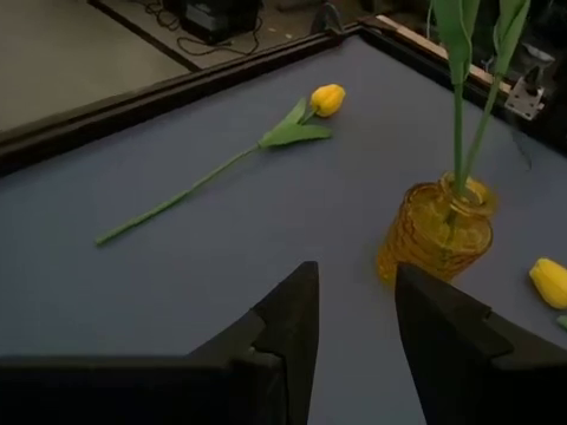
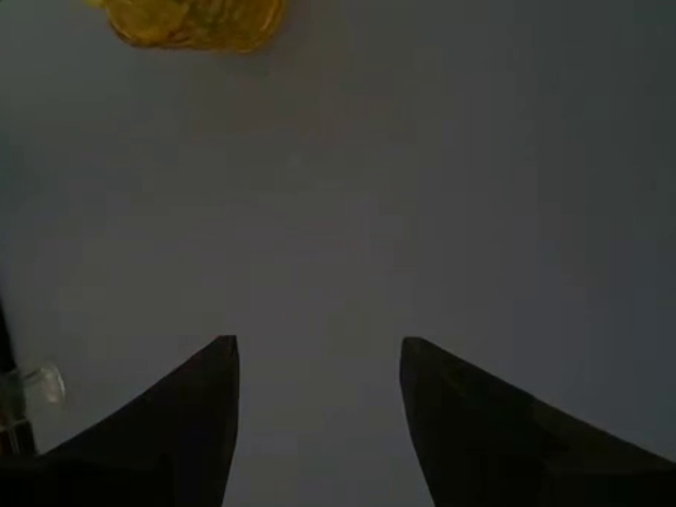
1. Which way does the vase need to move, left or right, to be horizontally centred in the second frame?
right
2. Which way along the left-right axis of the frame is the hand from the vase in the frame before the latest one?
left
